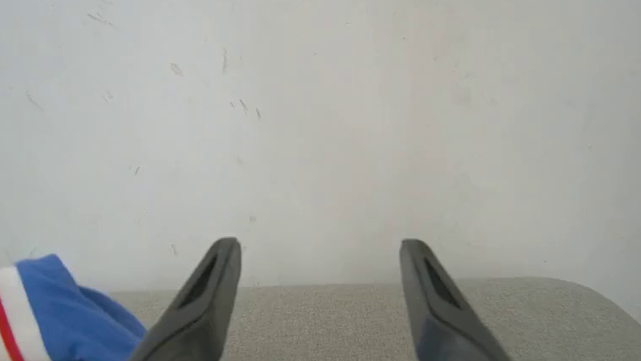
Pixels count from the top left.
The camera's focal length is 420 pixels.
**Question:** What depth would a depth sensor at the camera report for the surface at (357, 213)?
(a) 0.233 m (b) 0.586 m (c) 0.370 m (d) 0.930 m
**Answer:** (b)

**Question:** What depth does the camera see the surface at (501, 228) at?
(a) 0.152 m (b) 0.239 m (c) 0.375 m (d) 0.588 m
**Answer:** (d)

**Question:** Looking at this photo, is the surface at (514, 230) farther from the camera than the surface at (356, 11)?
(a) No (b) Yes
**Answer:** (b)

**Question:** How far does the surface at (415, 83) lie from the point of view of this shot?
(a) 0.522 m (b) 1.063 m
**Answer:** (a)

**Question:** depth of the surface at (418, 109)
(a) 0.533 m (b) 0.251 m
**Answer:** (a)

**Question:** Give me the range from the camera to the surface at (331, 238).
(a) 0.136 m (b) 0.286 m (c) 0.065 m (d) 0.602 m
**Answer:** (d)

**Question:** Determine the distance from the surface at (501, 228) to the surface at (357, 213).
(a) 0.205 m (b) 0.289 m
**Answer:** (a)

